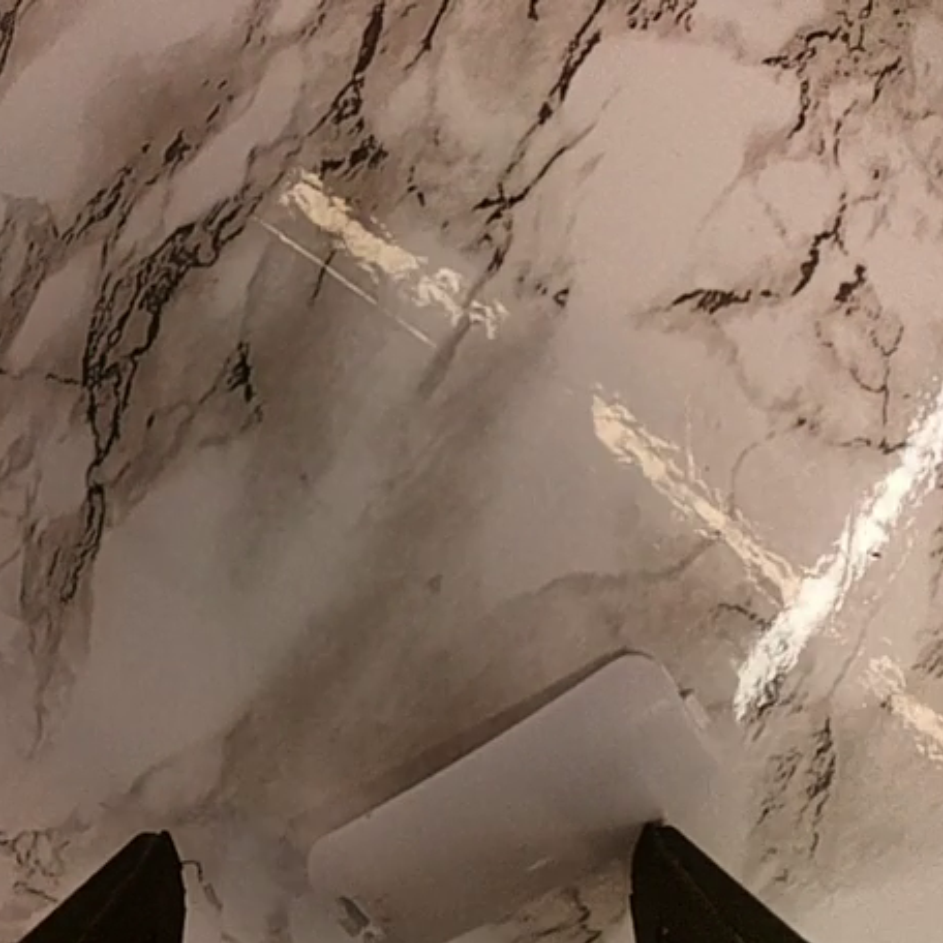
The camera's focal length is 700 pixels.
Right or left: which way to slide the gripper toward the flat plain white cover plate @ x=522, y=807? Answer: right
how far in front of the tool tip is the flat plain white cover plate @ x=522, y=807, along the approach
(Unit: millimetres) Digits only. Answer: 7
